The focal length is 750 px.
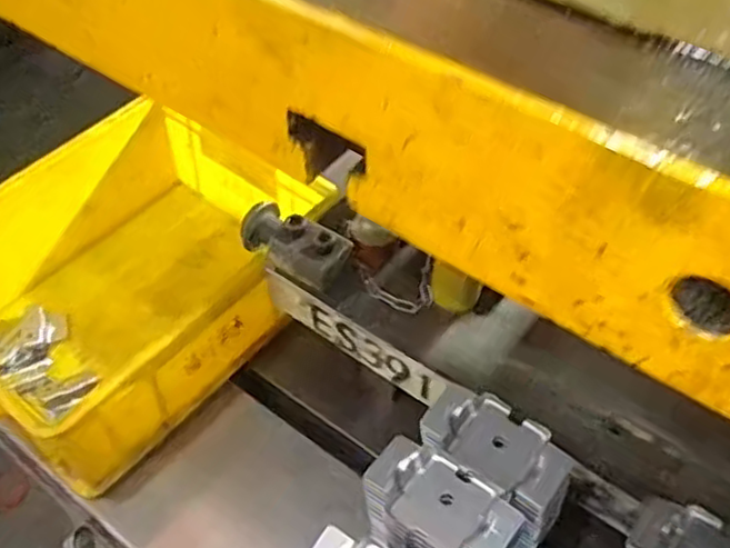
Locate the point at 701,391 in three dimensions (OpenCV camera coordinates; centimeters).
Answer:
(11.3, 4.0, 25.9)

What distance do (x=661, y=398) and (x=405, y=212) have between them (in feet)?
1.26

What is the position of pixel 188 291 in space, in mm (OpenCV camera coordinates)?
(-189, 19, 789)

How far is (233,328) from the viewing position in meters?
0.68

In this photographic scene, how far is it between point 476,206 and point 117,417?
16.77 inches

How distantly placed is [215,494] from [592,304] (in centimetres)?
47.9

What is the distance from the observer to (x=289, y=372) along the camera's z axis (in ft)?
2.43

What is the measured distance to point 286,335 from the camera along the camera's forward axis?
0.78 meters

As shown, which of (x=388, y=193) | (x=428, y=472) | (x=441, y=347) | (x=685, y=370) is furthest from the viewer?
(x=441, y=347)

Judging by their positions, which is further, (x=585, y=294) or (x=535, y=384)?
(x=535, y=384)

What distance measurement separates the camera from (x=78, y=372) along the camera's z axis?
0.70m

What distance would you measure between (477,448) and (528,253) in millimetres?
246

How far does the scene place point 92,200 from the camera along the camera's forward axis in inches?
30.39

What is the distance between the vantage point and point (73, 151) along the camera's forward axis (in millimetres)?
733

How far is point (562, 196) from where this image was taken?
0.24 m

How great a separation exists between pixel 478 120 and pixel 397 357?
36.7 centimetres

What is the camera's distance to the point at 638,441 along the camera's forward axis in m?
0.55

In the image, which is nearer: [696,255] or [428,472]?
[696,255]

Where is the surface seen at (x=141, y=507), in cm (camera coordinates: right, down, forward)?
(-19.2, 20.0, 63.1)

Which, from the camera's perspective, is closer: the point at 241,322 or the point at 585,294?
the point at 585,294

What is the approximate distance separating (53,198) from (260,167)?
216 mm

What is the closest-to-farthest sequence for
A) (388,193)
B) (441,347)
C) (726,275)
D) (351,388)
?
(726,275)
(388,193)
(441,347)
(351,388)

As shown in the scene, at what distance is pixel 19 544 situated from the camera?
1626 mm
